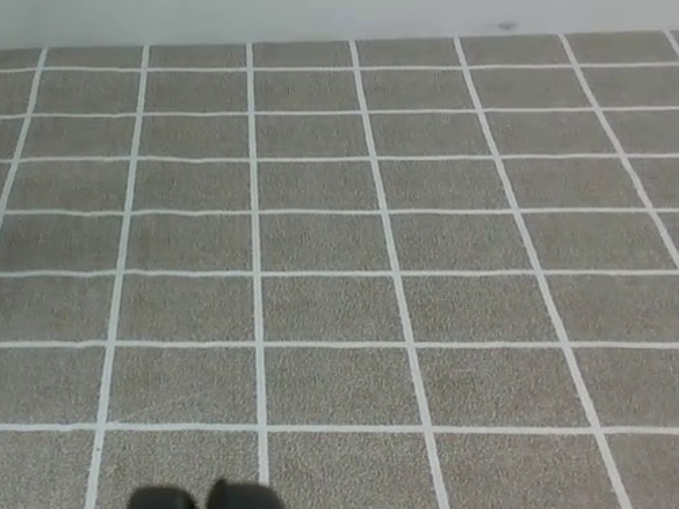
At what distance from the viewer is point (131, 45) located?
592 millimetres

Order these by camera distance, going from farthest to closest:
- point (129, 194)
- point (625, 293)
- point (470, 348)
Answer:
1. point (129, 194)
2. point (625, 293)
3. point (470, 348)

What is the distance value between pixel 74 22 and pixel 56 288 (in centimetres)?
20.2

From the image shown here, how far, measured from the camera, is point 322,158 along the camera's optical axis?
1.655 feet

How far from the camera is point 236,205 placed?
471 mm

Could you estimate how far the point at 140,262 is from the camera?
0.44 metres

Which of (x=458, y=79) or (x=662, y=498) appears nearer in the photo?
(x=662, y=498)

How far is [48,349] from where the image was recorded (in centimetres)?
39.3

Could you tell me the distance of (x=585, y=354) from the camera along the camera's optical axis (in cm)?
40.4

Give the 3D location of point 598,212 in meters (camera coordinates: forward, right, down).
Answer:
(0.477, 0.095, -0.016)

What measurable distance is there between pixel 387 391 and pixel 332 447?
1.25 inches

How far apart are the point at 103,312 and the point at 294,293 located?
6.6cm

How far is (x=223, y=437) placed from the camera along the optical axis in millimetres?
362

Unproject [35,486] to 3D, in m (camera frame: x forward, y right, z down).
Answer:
(0.340, -0.085, 0.066)

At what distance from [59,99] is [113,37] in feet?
0.20

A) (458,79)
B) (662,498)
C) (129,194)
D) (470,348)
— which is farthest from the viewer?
(458,79)

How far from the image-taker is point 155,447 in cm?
35.7

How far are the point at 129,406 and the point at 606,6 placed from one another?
13.43 inches

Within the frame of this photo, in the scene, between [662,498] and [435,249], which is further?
[435,249]

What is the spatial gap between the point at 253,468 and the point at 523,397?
0.09 metres

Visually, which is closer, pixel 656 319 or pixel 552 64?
pixel 656 319

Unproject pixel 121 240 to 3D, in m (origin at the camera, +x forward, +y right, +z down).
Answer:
(0.448, -0.080, -0.005)

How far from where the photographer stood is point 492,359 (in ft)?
1.31
